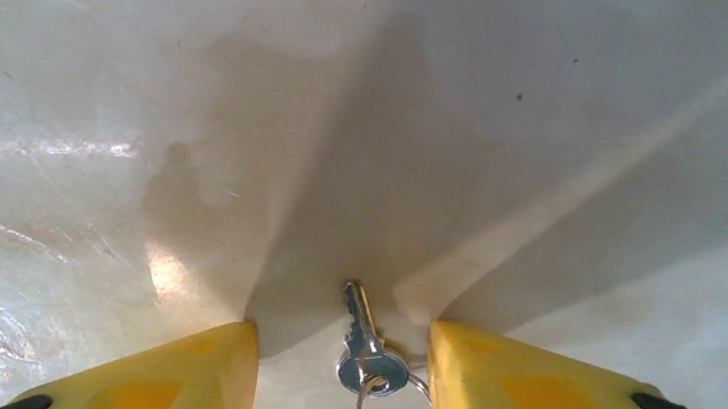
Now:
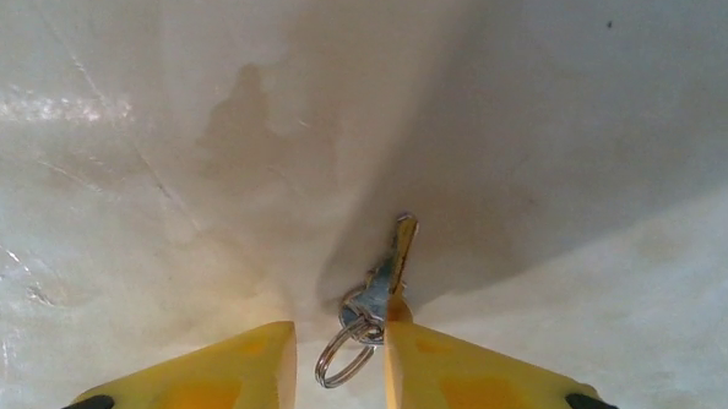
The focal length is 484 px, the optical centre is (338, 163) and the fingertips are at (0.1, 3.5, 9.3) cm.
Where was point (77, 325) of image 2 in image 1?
[45, 376]
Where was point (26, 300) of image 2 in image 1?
out of view
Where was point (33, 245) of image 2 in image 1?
out of view
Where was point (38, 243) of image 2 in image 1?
[3, 301]
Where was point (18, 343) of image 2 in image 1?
out of view
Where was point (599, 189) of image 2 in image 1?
[539, 251]
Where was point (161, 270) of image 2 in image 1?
[117, 326]
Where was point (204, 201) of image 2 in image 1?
[151, 264]
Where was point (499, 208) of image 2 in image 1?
[439, 271]
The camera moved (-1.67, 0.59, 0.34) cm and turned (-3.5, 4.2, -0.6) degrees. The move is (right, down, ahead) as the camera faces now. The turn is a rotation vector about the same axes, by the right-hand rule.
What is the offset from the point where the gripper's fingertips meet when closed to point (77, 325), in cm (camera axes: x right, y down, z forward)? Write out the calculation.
Same point in image 1: (45, 376)
Lens distortion: small
Without the rotation = (45, 376) rotated by (3.5, -4.2, 0.6) degrees = (0, 348)
Disparity in x = 0 − 77 = -77 px
Pixels from centre = 0 − 338 = -338 px
Depth = (focal length × move right − pixels from centre × move ahead) ÷ disparity = (484 × (-1.67) − (-338) × 0.34) ÷ (-77) = (-808.28 − (-114.92)) ÷ (-77) = -693.36 ÷ (-77) = 9.0 cm
Right of the camera = (x − centre x) × depth ÷ focal length = (77 − 338) × 9.0 ÷ 484 = -4.9 cm
Down from the camera = (y − centre y) × depth ÷ focal length = (325 − 163) × 9.0 ÷ 484 = 3.0 cm
Offset = (right, down, depth) − fingertips = (-4.9, 3.0, 9.0) − (0.1, 3.5, 9.3) = (-5.0, -0.5, -0.3) cm
Between the fingers? maybe
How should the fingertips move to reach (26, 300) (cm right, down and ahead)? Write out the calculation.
Same point in image 1: out of view, so can't triangulate
Depth by eye ≈ 8.4 cm
Right of the camera = (x − centre x) × depth ÷ focal length = (26 − 338) × 8.4 ÷ 484 = -5.4 cm
Down from the camera = (y − centre y) × depth ÷ focal length = (300 − 163) × 8.4 ÷ 484 = 2.4 cm
Offset = (right, down, depth) − fingertips = (-5.4, 2.4, 8.4) − (0.1, 3.5, 9.3) = (-5.5, -1.1, -0.9) cm
Between the fingers? no
